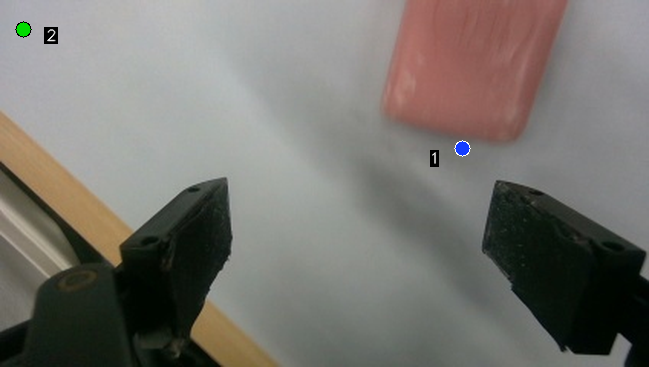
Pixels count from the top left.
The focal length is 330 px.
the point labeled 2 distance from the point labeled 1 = 0.228 m
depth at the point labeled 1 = 0.149 m
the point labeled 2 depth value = 0.171 m
